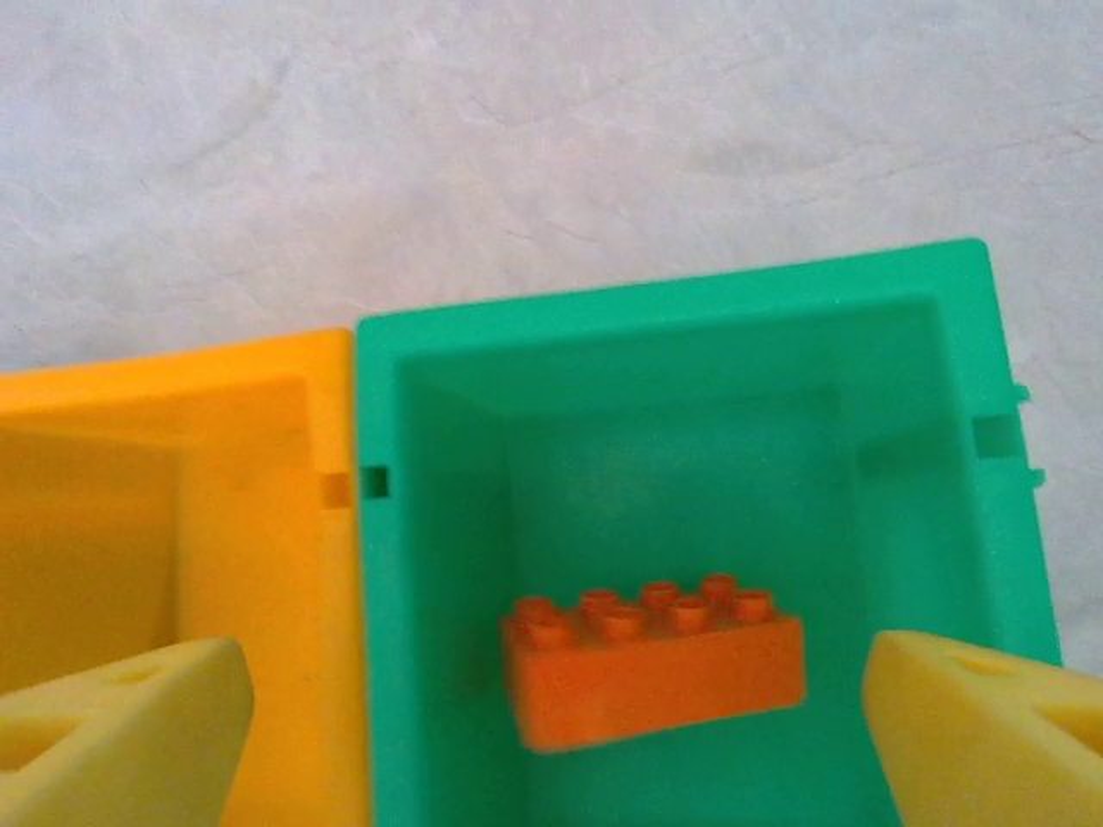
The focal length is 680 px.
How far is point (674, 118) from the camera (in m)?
0.212
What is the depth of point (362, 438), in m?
0.137
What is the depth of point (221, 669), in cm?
8.7
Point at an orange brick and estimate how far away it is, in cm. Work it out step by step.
Position in the image: (604, 671)
Opposite edges: (508, 678), (802, 641)
Span in the image = √((802 - 508)² + (678 - 641)²) = 296 px
Physical span ≈ 6.6 cm
Depth = focal length × physical span / span in the image = 680 × 6.6 / 296 = 15.2 cm
